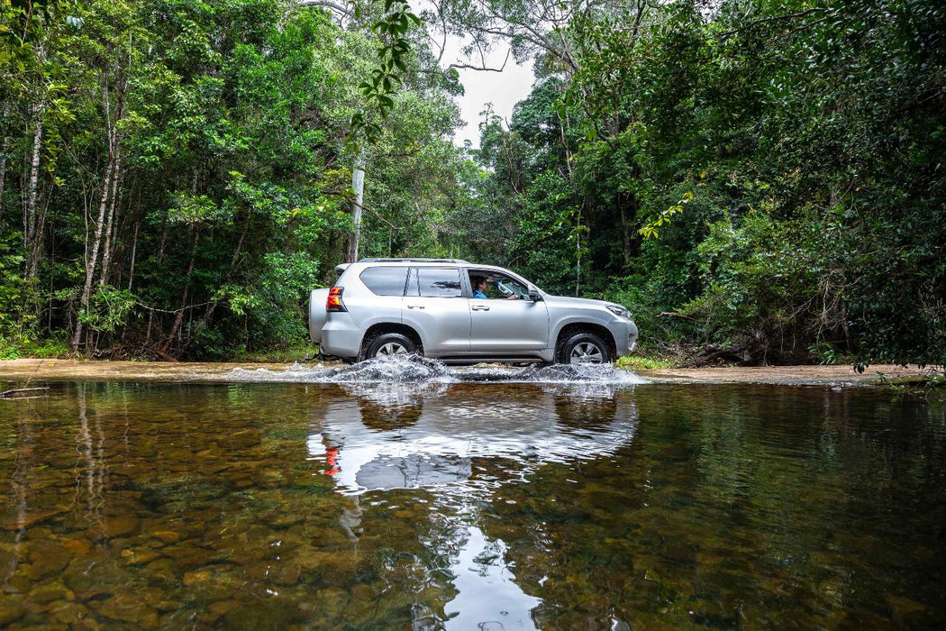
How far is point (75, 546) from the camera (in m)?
1.92
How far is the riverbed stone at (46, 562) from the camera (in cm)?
180.0
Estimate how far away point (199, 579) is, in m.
1.71
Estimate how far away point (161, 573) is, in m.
1.73
